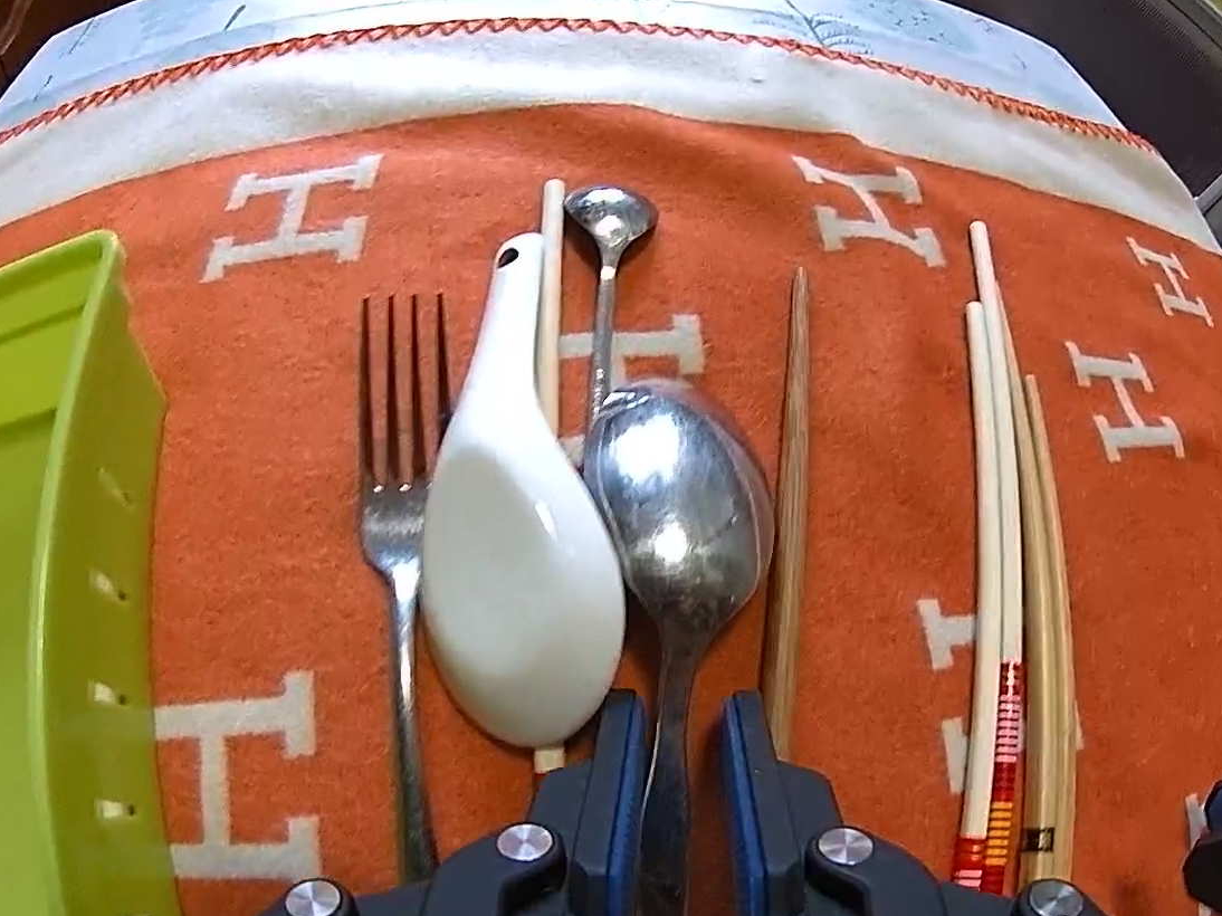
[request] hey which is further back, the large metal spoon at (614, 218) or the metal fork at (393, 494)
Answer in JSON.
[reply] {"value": "large metal spoon"}
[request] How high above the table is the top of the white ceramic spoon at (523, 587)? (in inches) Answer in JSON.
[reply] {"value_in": 0.9}
